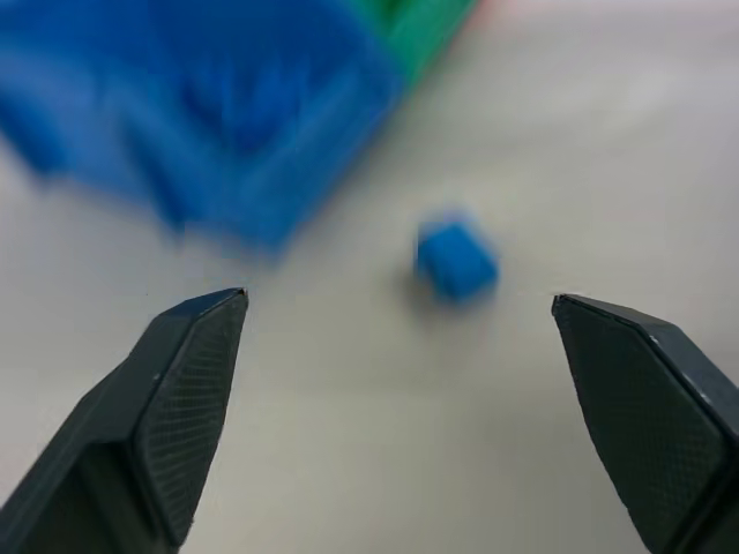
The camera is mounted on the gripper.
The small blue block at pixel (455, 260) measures 0.026 m across.
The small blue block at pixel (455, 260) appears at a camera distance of 0.176 m.
